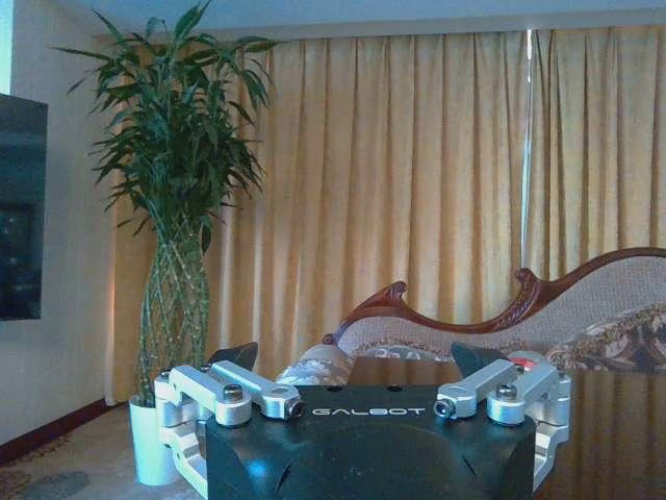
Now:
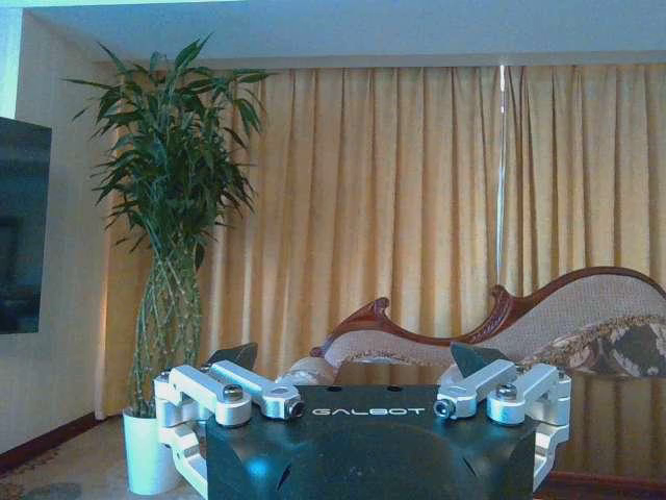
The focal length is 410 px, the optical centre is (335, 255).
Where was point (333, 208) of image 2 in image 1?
[346, 188]
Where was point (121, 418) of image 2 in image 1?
[128, 407]
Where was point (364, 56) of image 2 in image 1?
[379, 23]
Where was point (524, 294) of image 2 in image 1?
[552, 278]
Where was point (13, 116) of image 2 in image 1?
[8, 92]
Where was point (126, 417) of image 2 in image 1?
[132, 406]
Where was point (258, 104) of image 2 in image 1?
[266, 77]
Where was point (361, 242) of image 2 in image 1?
[376, 223]
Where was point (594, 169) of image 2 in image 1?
[630, 142]
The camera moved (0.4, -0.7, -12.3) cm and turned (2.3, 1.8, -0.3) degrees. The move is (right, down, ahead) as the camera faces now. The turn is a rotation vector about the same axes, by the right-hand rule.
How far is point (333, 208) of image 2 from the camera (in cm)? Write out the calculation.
Match in image 1: (346, 188)
Lens distortion: small
Without the rotation = (346, 188) rotated by (-2.3, -1.8, 0.3) degrees = (333, 205)
Shift in y = 205 − 208 = -3 px, too small to triangulate
Estimated depth ≈ 254.9 cm
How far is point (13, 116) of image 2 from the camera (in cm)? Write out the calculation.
Match in image 1: (8, 92)
Lens distortion: small
Without the rotation = (8, 92) rotated by (-2.3, -1.8, 0.3) degrees = (-8, 105)
Shift in x = -8 − 13 = -21 px
Pixels from centre = -8 − 335 = -343 px
Depth = (focal length × move right − pixels from centre × move ahead) / shift = (410 × 0.4 − (-343) × (-12.3)) / (-21) = (164 − 4218.9) / (-21) = -4054.9 / (-21) = 193.1 cm
